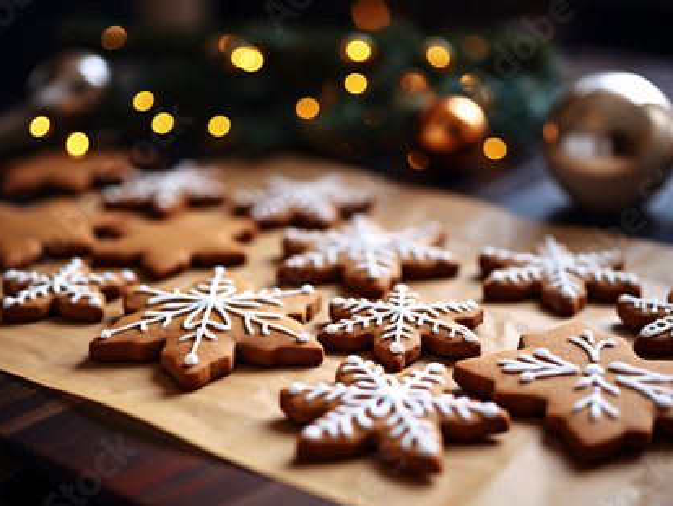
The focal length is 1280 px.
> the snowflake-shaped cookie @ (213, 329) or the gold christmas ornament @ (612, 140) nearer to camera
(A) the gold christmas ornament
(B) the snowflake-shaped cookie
B
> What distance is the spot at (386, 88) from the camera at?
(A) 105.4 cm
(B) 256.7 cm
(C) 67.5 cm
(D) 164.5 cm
C
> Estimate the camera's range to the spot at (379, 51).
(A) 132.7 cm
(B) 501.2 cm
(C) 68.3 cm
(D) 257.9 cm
C
